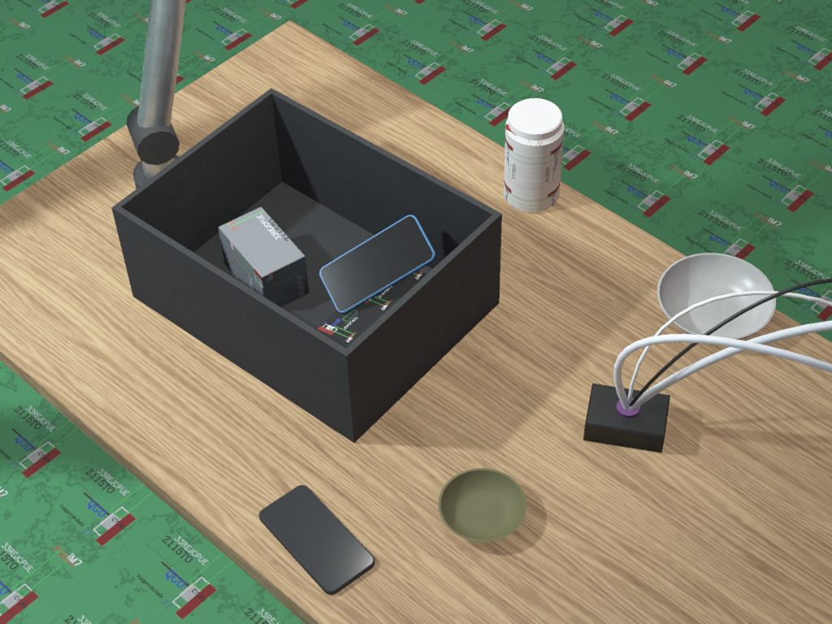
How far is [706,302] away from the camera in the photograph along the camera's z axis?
1.73m

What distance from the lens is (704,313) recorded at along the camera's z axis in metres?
1.99

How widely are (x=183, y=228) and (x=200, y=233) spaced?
4.2cm

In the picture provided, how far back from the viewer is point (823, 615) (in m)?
1.69

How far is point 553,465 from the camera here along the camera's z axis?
1835 millimetres

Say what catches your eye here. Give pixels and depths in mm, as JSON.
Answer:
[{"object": "phone", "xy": [317, 539], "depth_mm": 1760}, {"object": "bowl", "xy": [711, 282], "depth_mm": 2021}]

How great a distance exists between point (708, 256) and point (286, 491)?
65.8 centimetres

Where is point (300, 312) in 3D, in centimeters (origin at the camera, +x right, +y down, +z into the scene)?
(-15.6, 0.1, 200.7)

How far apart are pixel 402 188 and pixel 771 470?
1.966 feet

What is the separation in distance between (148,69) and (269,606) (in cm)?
97.5

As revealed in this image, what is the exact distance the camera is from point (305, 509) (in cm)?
178.9

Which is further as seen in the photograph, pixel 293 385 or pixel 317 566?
pixel 293 385

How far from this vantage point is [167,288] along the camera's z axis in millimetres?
1945

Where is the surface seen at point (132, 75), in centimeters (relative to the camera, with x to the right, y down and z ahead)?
(-65.9, -54.9, 345.5)

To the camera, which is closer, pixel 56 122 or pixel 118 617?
pixel 118 617

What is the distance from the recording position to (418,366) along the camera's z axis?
190.6 centimetres

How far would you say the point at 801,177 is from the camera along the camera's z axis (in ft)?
10.44

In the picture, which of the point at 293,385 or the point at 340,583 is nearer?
the point at 340,583
